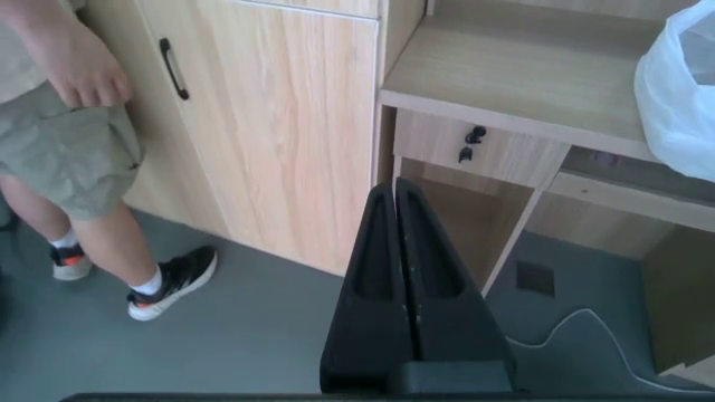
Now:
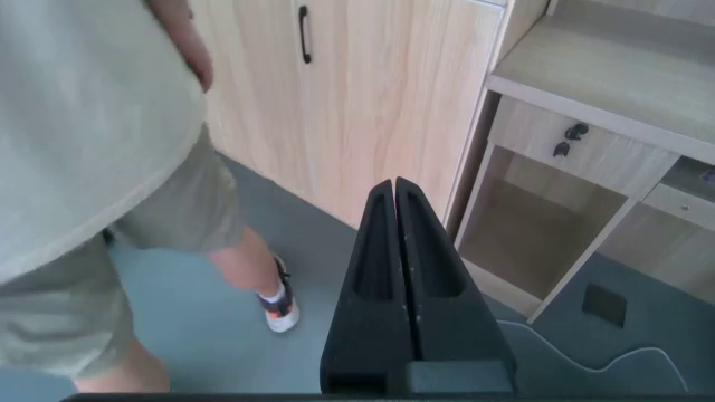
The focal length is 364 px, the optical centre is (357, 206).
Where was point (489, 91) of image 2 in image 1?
[384, 106]
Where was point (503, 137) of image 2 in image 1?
[407, 149]
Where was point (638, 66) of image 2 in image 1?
[519, 59]
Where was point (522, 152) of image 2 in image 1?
[429, 161]
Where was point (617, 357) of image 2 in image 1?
[555, 327]
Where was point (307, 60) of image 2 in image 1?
[184, 96]
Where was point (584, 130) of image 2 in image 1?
[482, 132]
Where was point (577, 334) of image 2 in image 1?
[516, 314]
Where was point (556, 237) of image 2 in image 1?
[481, 225]
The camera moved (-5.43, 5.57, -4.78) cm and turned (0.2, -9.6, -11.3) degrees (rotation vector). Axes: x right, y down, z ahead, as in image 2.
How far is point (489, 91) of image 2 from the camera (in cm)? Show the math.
Same point in image 1: (384, 106)
Lens distortion: small
Without the rotation = (384, 106) rotated by (-0.2, 9.6, 11.3) degrees = (466, 118)
Parallax in y = 118 - 91 = 27 px
Pixels from centre = 118 - 206 = -88 px
Depth = (focal length * move down - pixels from centre * move ahead) / parallax = (364 * 5.57 - (-88) * (-4.78)) / 27 = (2027.48 - 420.64) / 27 = 1606.84 / 27 = 59.5 cm
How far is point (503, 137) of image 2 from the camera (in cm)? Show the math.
Same point in image 1: (407, 149)
Lens distortion: small
Without the rotation = (407, 149) rotated by (-0.2, 9.6, 11.3) degrees = (481, 166)
Parallax in y = 166 - 137 = 29 px
Pixels from centre = 166 - 206 = -40 px
Depth = (focal length * move down - pixels from centre * move ahead) / parallax = (364 * 5.57 - (-40) * (-4.78)) / 29 = (2027.48 - 191.2) / 29 = 1836.28 / 29 = 63.3 cm
